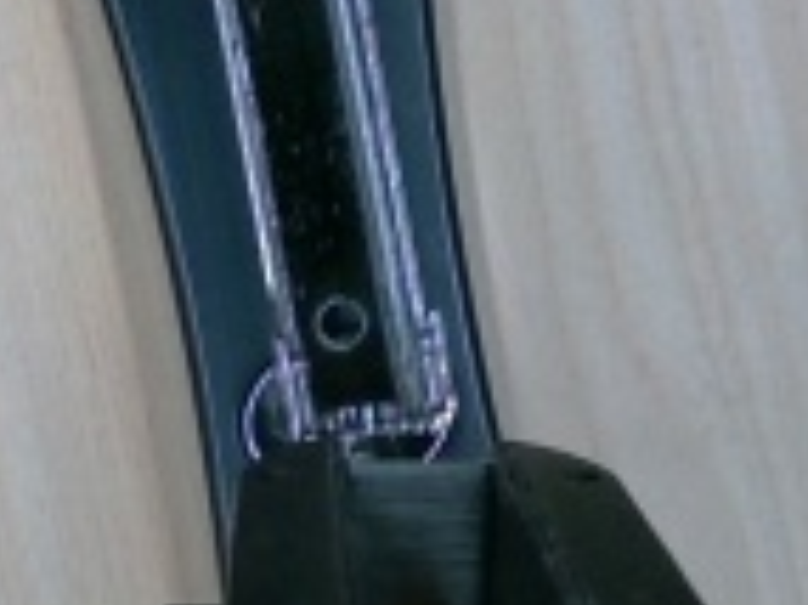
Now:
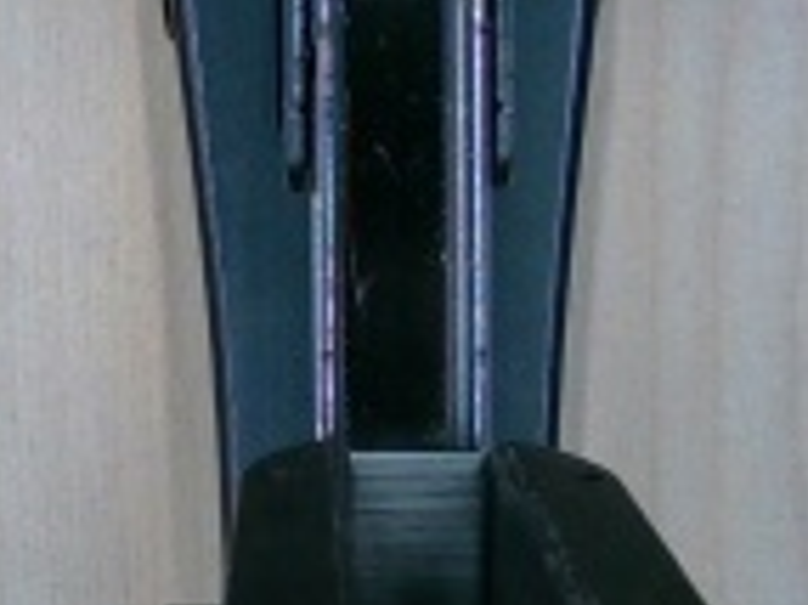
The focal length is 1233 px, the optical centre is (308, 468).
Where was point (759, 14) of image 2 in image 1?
out of view
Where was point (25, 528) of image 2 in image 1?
out of view
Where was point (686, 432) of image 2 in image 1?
[559, 145]
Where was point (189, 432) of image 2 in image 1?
[125, 217]
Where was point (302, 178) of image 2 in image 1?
out of view
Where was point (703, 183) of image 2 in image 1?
out of view
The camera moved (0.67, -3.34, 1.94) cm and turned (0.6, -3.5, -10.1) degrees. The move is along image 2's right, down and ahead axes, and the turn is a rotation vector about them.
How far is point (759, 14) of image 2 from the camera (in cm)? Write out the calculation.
Same point in image 1: out of view, so can't triangulate
Estimated depth ≈ 15.8 cm
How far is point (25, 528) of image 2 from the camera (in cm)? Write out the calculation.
Same point in image 1: out of view, so can't triangulate
Estimated depth ≈ 16.3 cm
